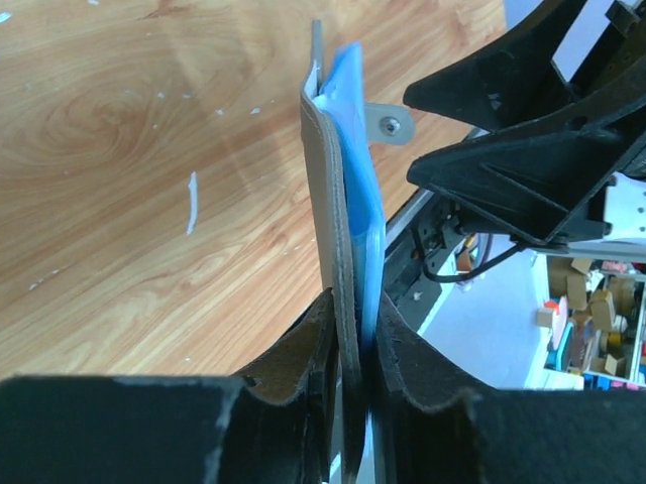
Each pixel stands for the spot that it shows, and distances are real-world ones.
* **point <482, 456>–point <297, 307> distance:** 281 mm
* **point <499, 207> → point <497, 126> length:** 87 mm
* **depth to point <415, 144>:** 417 mm
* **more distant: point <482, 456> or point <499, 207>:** Point <499, 207>
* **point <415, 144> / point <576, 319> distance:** 4107 mm
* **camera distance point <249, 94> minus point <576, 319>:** -3510 mm
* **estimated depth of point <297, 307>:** 310 mm
